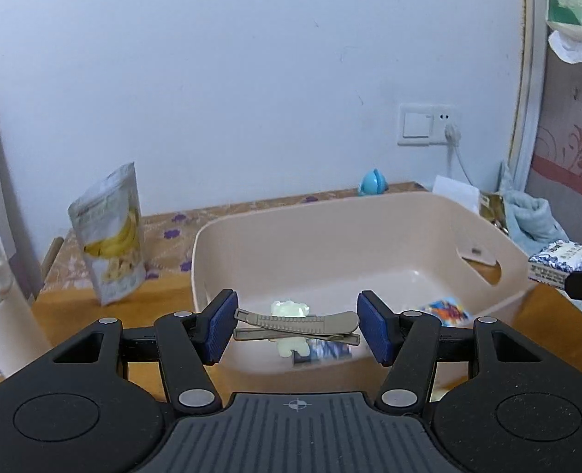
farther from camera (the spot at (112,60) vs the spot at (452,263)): the spot at (112,60)
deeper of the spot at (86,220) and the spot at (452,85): the spot at (452,85)
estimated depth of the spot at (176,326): 97 millimeters
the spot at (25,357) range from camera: 225 millimeters
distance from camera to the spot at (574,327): 329 millimeters
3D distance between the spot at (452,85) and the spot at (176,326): 774 millimeters
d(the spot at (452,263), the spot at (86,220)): 440 millimeters
